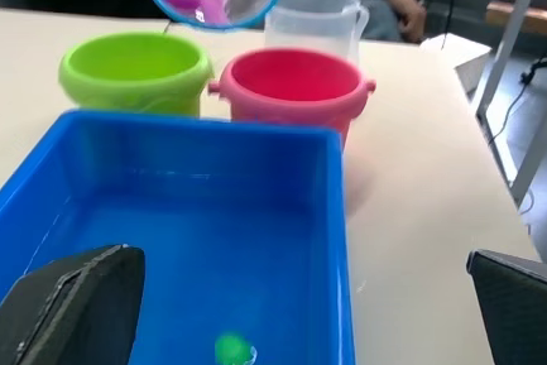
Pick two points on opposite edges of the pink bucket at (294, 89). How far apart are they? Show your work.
Actual span ≈ 11.0 cm
Endpoints: (223, 74), (364, 105)
Span in the image = sqrt((364 - 223)^2 + (105 - 74)^2) = 144 px
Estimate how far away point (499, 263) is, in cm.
8.7
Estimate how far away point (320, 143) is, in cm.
34.6
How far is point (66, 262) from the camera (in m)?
0.077
